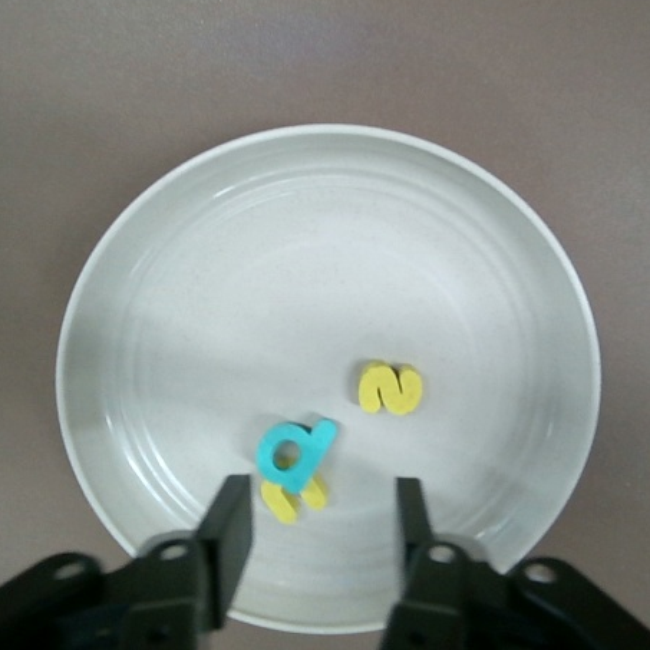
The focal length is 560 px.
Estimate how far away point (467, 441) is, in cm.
22.8
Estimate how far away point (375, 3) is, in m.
0.198
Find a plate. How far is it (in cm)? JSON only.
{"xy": [303, 254], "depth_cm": 21.0}
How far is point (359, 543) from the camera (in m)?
0.238
